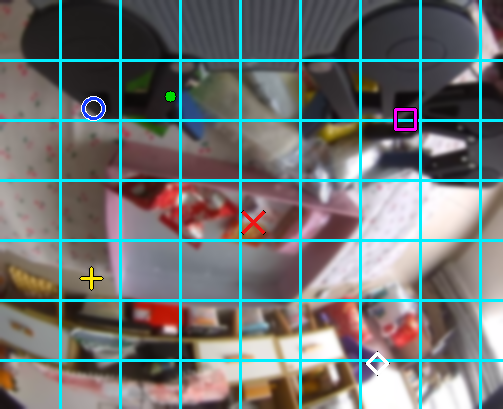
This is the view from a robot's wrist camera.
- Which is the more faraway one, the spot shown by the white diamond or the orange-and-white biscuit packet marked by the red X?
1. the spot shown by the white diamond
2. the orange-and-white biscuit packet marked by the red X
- 1
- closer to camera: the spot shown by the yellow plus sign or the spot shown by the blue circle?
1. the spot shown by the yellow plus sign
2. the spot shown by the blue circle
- 2
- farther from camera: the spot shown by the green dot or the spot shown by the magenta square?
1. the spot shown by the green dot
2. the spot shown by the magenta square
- 2
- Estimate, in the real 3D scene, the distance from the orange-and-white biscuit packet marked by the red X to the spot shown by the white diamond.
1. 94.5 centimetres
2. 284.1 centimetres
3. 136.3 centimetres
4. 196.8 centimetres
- 3
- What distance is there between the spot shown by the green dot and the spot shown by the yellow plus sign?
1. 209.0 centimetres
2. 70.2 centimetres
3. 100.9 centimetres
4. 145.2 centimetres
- 3
